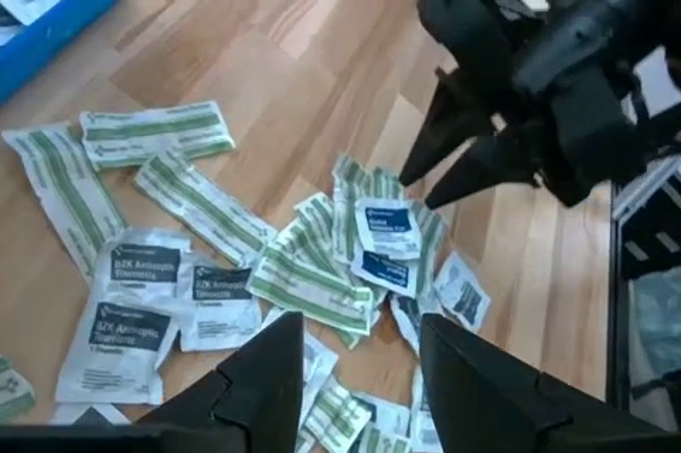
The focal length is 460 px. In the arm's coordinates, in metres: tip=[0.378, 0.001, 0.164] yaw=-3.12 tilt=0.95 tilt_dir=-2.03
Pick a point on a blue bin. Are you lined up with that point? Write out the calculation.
Blue bin: at (9, 64)
Spot straight below the gripper: (172, 414)
Gap right in the picture ≈ -0.104 m
Gap up in the picture ≈ 0.129 m
Picture right, in the arm's axes = (cos(yaw), sin(yaw)) = (cos(-3.12), sin(-3.12)) = (-1.000, -0.022)
Picture up, in the arm's axes = (-sin(yaw), cos(yaw)) = (0.022, -1.000)
Move = gap right × picture right + gap up × picture up = -0.104 × (-1.000, -0.022) + 0.129 × (0.022, -1.000) = (0.107, -0.127) m
Target = tip + move = (0.378, 0.001) + (0.107, -0.127) = (0.485, -0.126) m
Distance to move = √(0.107² + (-0.127)²) = 0.166 m
Lined up (within 0.02 m)? 0.166 ≥ 0.02, so no
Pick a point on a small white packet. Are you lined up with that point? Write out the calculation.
Small white packet: at (385, 218)
Spot straight below the gripper: (172, 414)
Gap right in the picture ≈ 0.129 m
Gap up in the picture ≈ 0.144 m
Picture right, in the arm's axes = (cos(yaw), sin(yaw)) = (cos(-3.12), sin(-3.12)) = (-1.000, -0.022)
Picture up, in the arm's axes = (-sin(yaw), cos(yaw)) = (0.022, -1.000)
Move = gap right × picture right + gap up × picture up = 0.129 × (-1.000, -0.022) + 0.144 × (0.022, -1.000) = (-0.126, -0.147) m
Target = tip + move = (0.378, 0.001) + (-0.126, -0.147) = (0.252, -0.146) m
Distance to move = √((-0.126)² + (-0.147)²) = 0.194 m
Lined up (within 0.02 m)? 0.194 ≥ 0.02, so no
